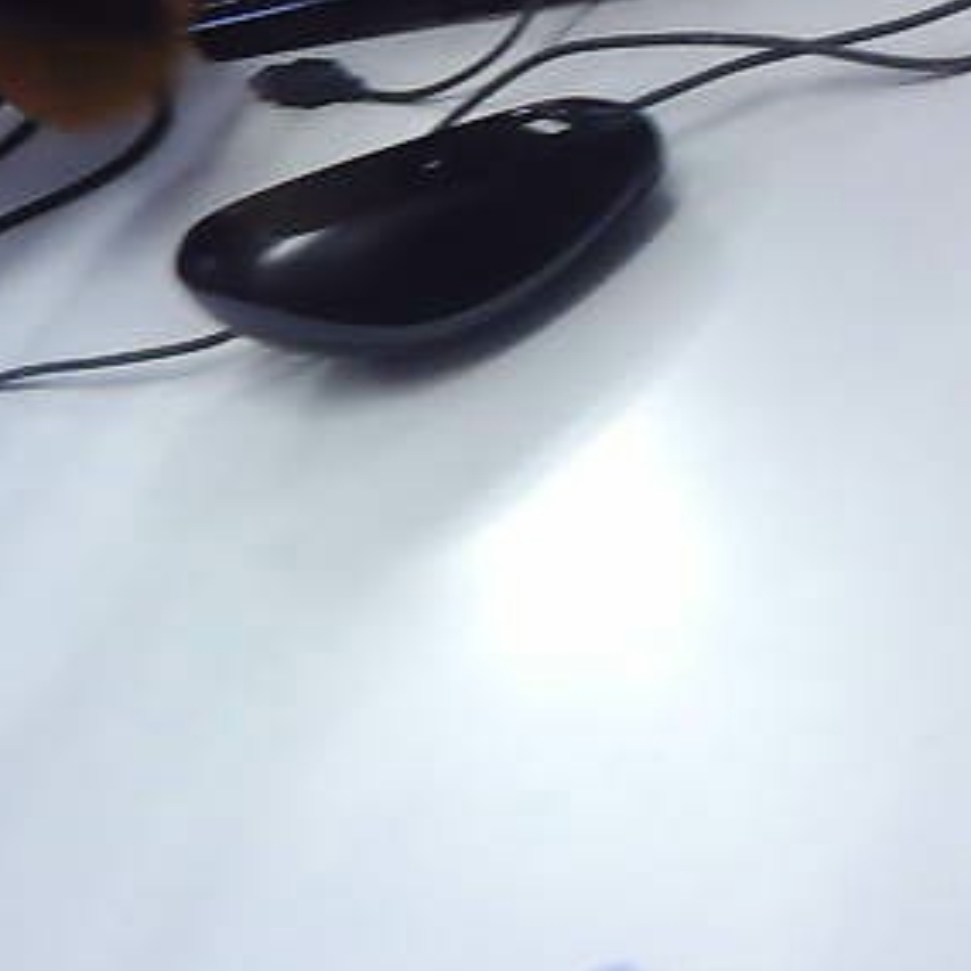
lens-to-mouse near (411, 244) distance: 32 cm
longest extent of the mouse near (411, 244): 10 cm
